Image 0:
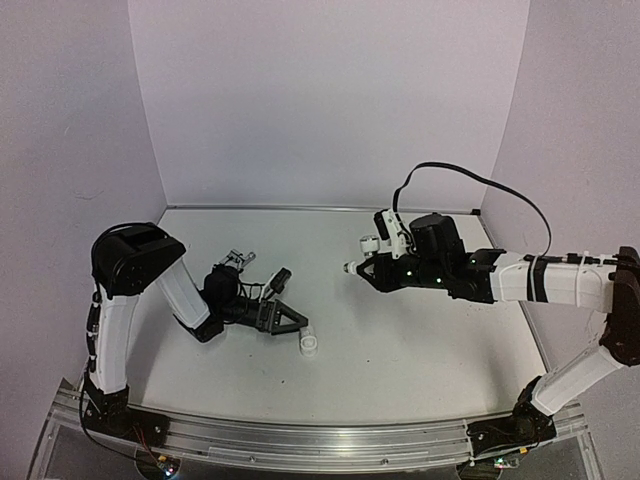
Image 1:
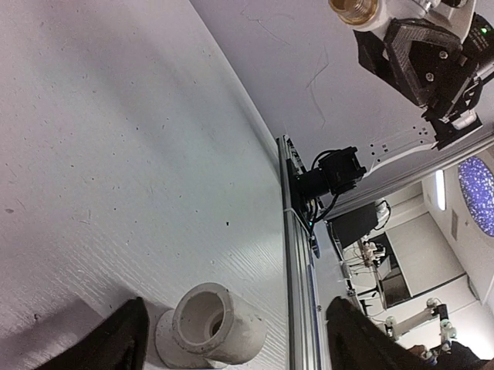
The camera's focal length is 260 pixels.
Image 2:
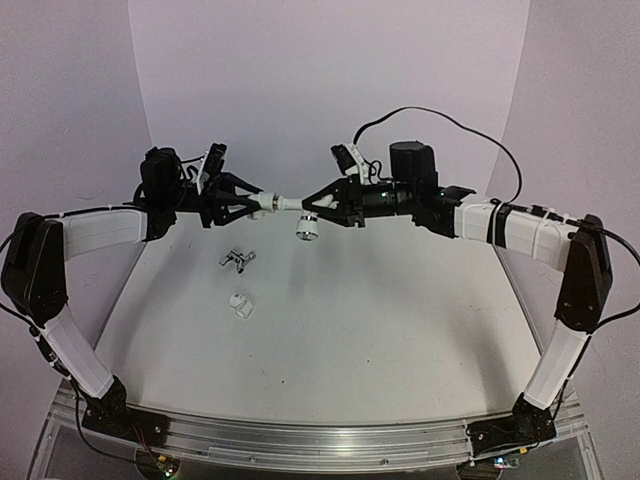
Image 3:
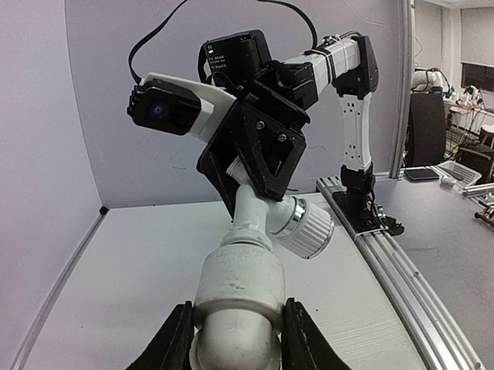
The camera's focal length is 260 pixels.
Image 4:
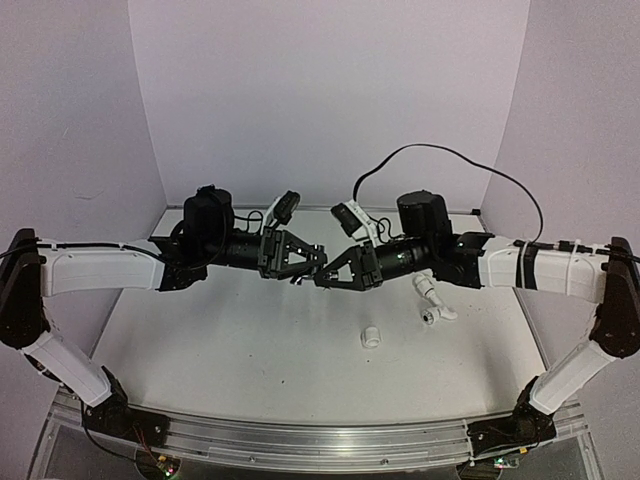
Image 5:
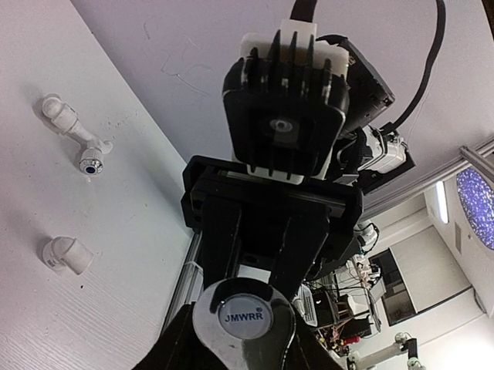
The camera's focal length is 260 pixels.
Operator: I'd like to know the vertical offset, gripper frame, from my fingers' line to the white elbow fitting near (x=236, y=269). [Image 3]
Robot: Up: 1.6 cm
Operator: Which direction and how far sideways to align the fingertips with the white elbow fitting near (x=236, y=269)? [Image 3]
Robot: Left: 0.2 cm
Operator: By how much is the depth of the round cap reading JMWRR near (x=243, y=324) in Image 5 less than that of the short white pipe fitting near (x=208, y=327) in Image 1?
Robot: 3.6 cm
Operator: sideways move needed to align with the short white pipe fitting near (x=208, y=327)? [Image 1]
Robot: Left: 1.6 cm
